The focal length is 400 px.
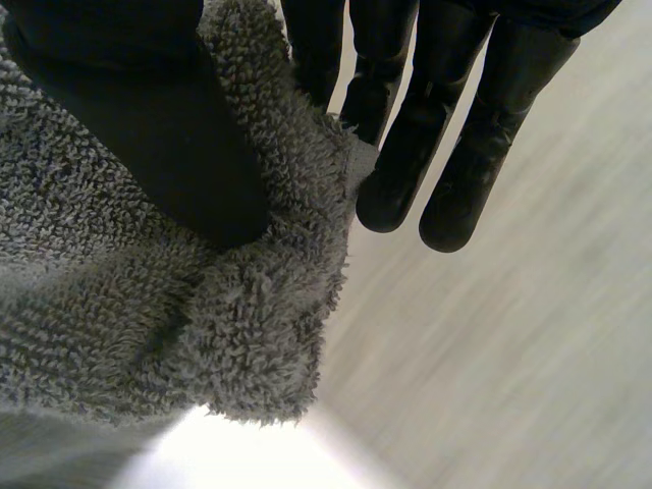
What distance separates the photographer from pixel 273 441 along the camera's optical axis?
0.446 metres

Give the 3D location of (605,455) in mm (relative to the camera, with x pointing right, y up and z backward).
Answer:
(305, -231, -428)

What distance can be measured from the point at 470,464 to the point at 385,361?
0.154 metres

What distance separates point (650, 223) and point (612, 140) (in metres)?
0.109

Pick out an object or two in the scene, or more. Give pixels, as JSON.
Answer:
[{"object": "towel", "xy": [205, 327]}]

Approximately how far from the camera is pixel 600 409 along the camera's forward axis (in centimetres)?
43.7

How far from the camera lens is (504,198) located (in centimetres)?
51.9

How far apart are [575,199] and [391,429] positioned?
370 mm

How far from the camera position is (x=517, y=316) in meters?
0.488

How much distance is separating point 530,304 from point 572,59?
1.059 ft

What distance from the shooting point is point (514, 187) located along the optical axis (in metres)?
0.517

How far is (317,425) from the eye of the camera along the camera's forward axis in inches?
20.85

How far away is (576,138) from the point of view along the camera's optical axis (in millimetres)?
497

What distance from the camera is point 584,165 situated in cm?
48.8

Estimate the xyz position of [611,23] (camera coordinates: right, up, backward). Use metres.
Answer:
(0.368, 0.276, -0.506)
